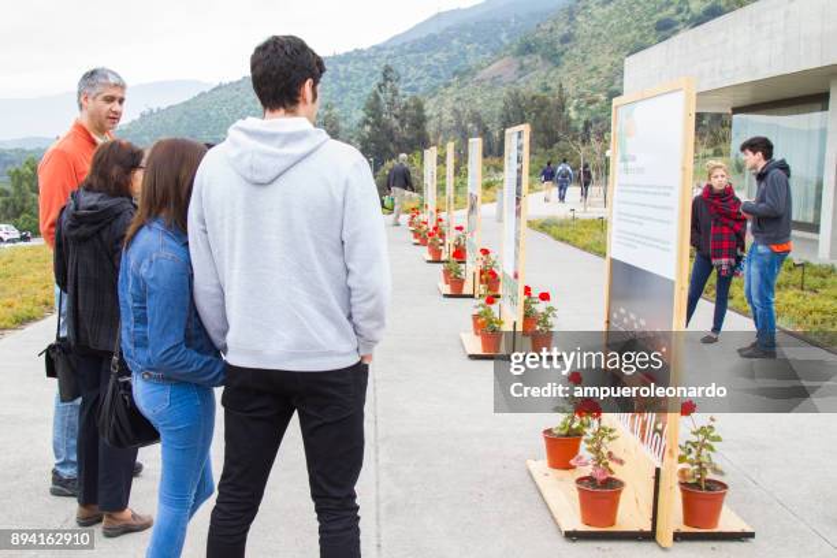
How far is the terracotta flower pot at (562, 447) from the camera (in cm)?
441.0
